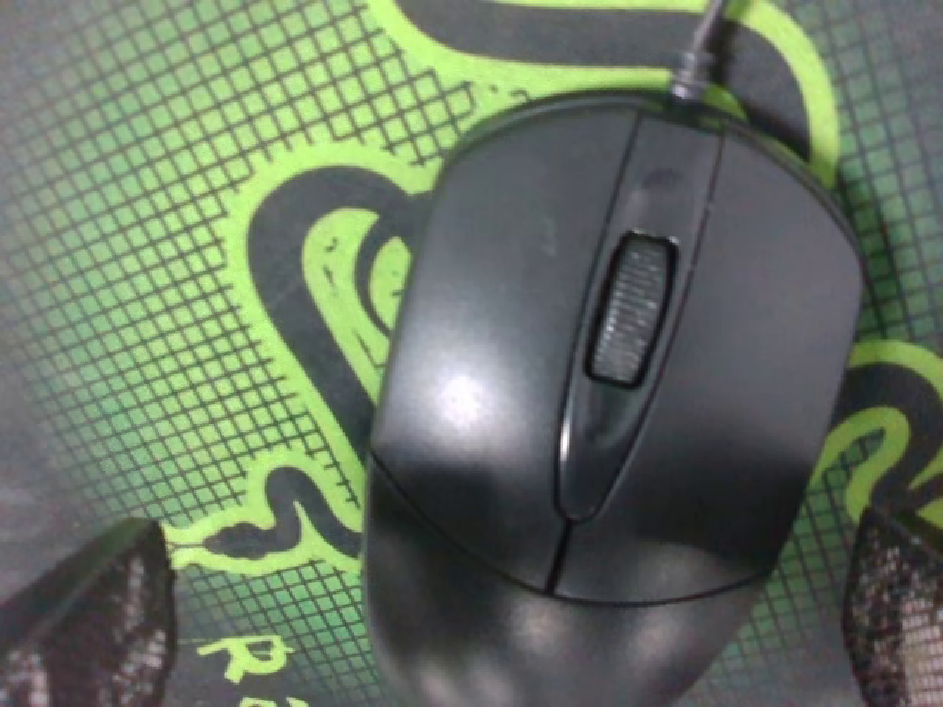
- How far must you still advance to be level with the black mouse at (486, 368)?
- That'd be 0.7 centimetres.
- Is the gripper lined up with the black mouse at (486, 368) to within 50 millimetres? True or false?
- true
